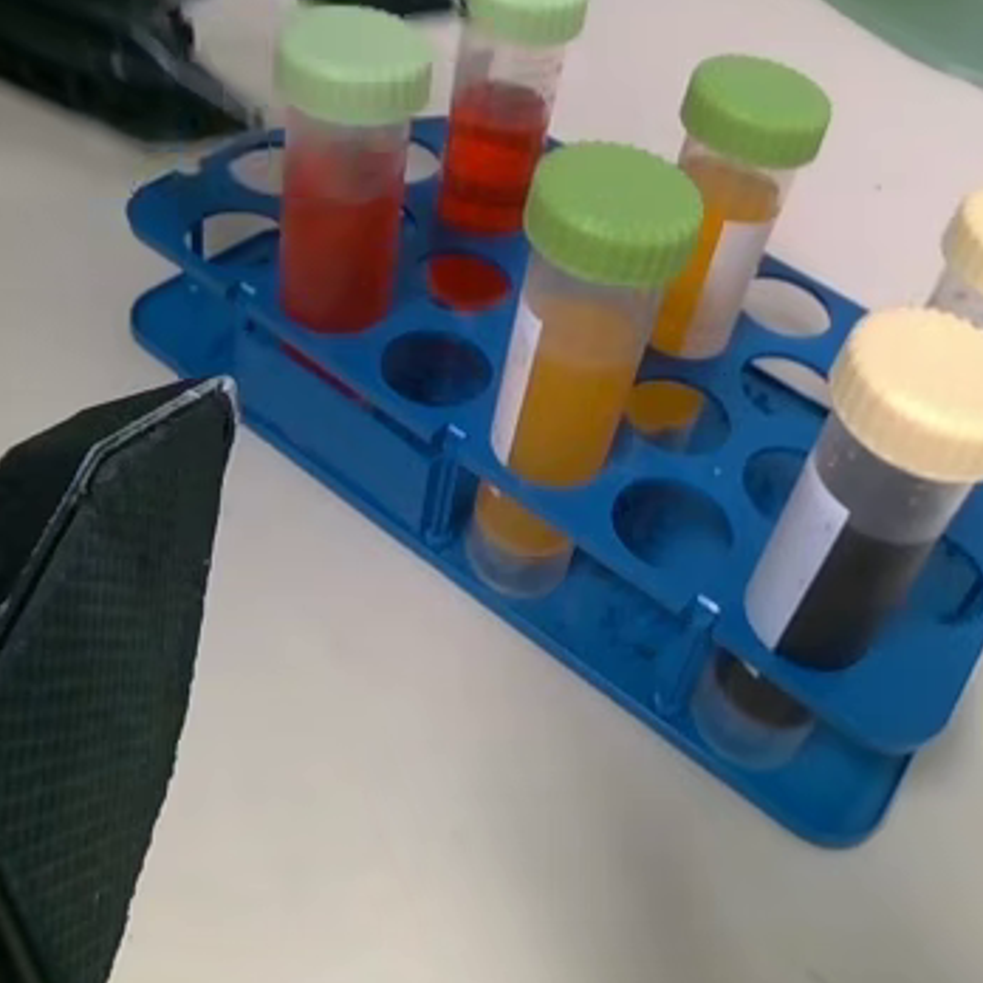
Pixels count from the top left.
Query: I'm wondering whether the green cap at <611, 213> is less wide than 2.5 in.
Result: yep
